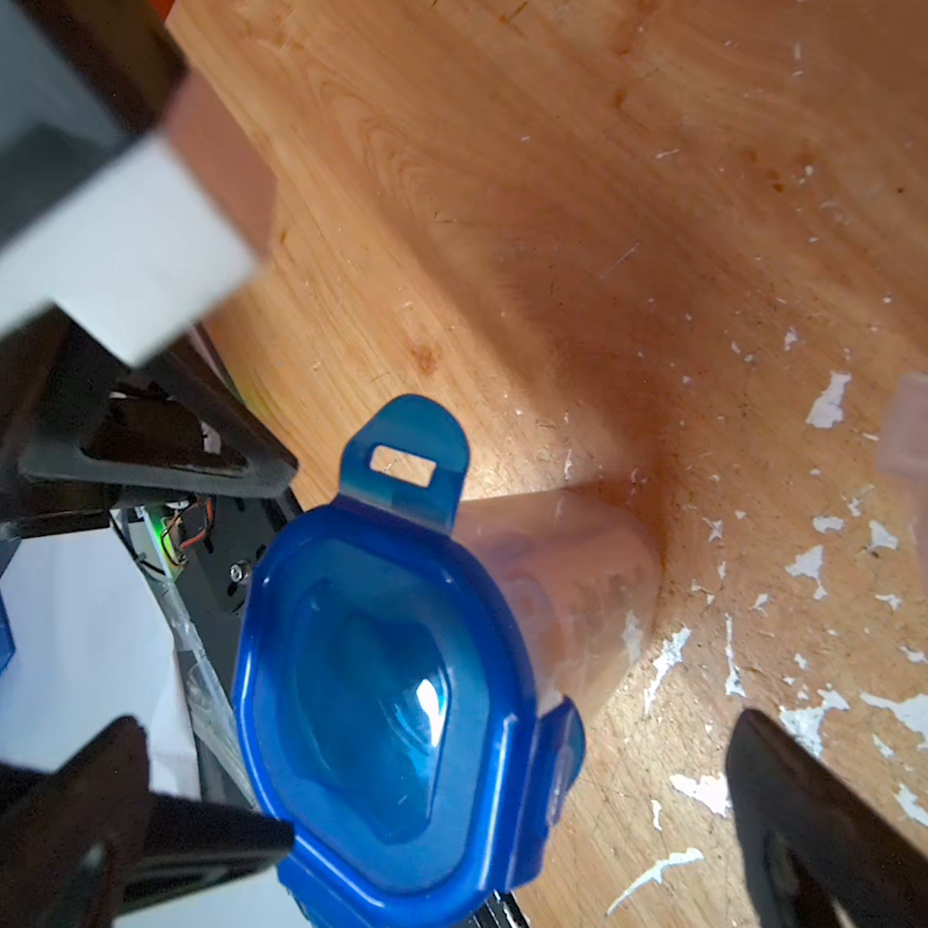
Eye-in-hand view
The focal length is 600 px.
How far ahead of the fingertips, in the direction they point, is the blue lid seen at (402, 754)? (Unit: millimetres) The blue lid seen at (402, 754): 21 mm.
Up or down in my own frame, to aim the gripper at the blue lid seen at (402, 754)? Move down.
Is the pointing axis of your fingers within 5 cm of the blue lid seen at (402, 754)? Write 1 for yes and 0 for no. 1
